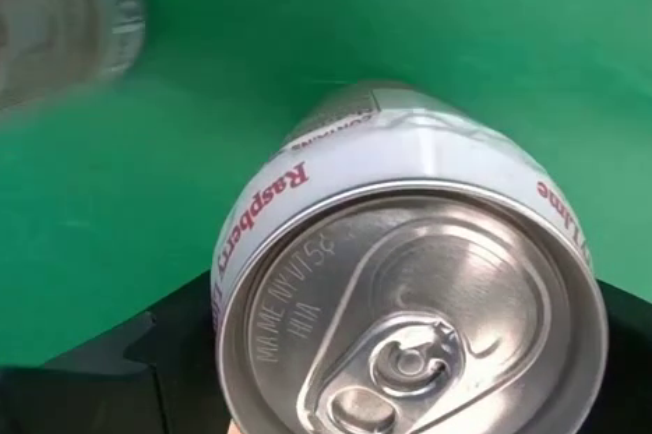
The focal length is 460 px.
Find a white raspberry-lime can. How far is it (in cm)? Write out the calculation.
Pixel: (412, 311)
Edges: (212, 267), (591, 267)
Size in pixels = 591 - 212 = 379 px
Actual size ≈ 6.0 cm
Depth = focal length * actual size / size in pixels = 460 * 6.0 / 379 = 7.3 cm
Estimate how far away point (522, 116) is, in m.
0.195
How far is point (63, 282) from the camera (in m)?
0.228
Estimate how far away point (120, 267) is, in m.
0.225
